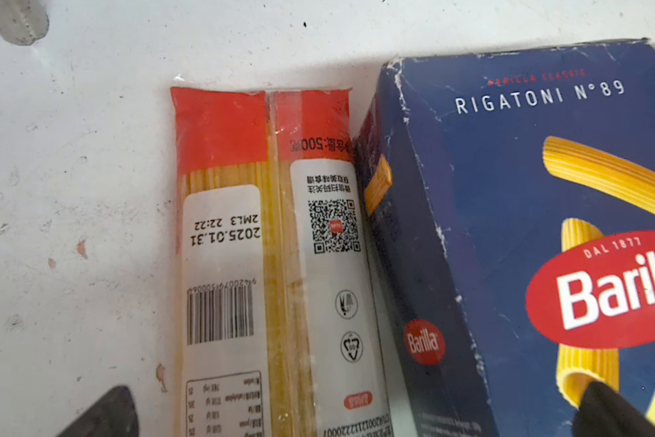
fingertips to the left of the rigatoni box located at (576, 255)? Yes
Moving 3 centimetres along the pointing direction, do the gripper's fingertips undershoot the rigatoni box located at (576, 255)? Yes
